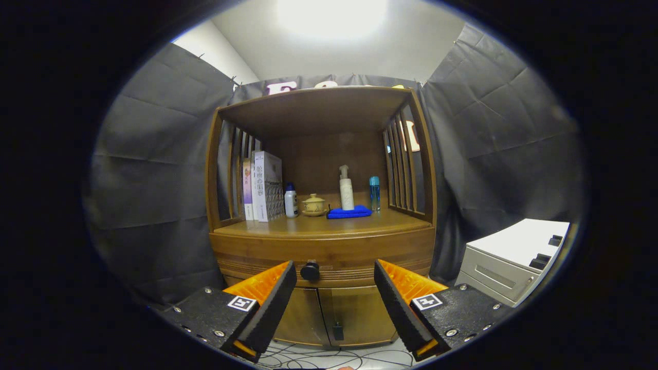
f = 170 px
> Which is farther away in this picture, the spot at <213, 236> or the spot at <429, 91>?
the spot at <429, 91>
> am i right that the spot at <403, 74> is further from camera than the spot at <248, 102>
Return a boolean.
true
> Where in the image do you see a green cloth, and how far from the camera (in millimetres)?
no green cloth in view
